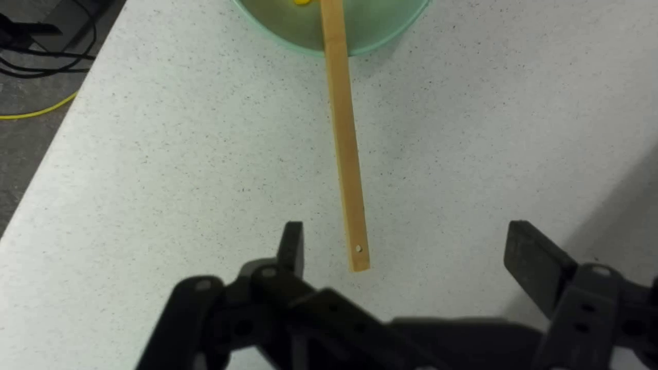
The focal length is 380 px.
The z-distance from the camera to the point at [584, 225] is 53cm.
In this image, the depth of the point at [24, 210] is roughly 35cm.
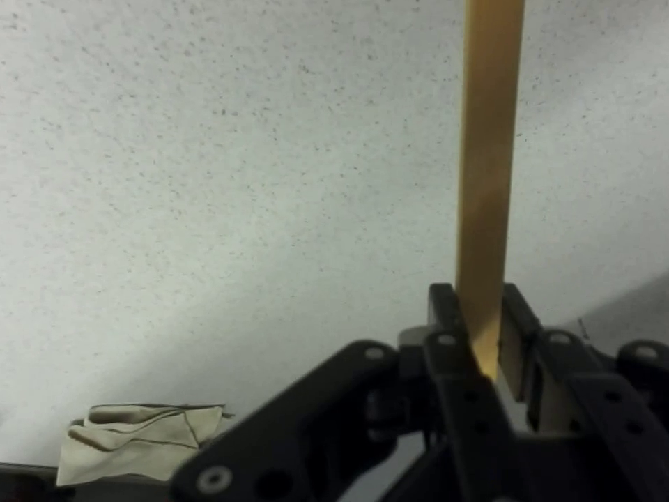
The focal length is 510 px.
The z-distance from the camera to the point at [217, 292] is 42cm.
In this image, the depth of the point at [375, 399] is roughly 11cm.
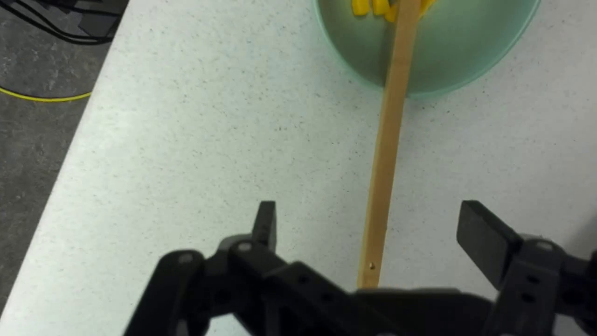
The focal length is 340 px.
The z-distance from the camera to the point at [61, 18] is 105cm.
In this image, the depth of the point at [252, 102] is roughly 34cm.
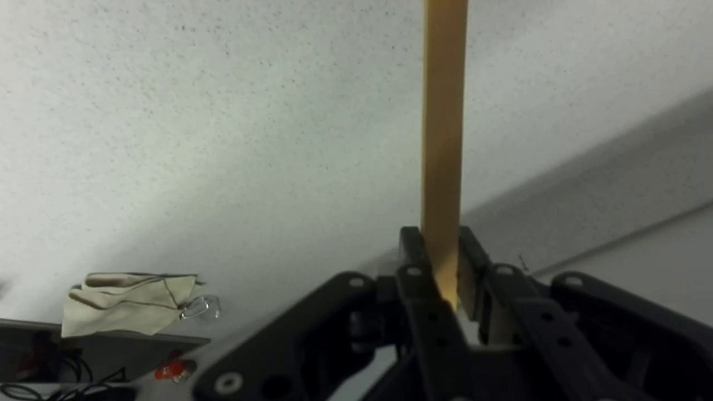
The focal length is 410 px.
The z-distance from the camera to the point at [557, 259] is 52cm.
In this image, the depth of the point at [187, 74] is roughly 31cm.
